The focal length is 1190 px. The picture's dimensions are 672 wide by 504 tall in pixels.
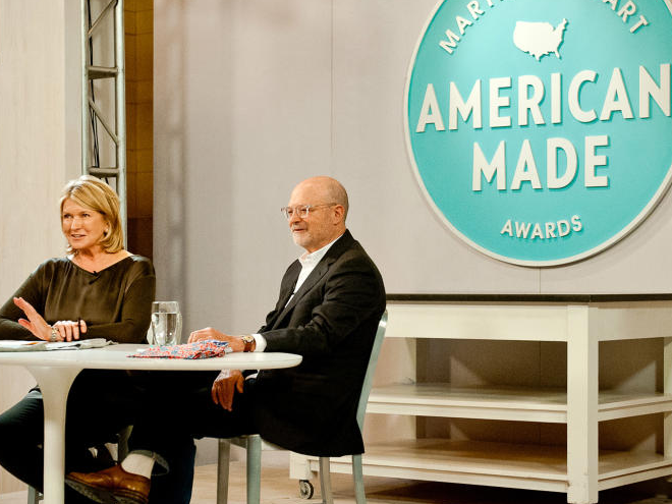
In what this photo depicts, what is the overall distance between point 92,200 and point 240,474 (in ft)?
7.41

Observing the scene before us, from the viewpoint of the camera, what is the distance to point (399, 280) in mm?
5730

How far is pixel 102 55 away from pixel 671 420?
10.8ft

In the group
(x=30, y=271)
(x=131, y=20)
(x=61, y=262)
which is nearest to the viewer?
(x=61, y=262)

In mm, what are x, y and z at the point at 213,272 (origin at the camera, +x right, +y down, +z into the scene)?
(-655, 109, 6337)

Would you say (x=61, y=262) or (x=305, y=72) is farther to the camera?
(x=305, y=72)

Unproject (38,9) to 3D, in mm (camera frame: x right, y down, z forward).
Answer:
(-1437, -1169, 5723)

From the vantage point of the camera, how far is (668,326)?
16.1 ft

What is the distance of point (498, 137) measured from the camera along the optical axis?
5.46 m

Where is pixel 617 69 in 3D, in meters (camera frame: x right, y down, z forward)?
(1.23, -0.80, 5.17)

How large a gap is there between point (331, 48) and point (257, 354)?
3.15 metres

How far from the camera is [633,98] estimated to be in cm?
514

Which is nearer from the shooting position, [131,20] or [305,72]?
[305,72]

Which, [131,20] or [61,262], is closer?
[61,262]

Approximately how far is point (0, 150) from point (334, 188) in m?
2.60

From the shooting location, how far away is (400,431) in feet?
18.9

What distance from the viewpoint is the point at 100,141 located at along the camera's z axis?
6071mm

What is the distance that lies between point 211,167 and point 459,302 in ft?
6.82

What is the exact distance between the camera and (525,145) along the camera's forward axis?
5374 mm

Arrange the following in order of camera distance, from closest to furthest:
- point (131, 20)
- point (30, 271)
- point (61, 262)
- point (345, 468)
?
point (61, 262) → point (345, 468) → point (30, 271) → point (131, 20)

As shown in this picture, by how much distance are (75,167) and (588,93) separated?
2419mm

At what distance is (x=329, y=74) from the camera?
6.02 meters

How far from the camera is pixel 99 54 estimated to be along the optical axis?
6.00 meters
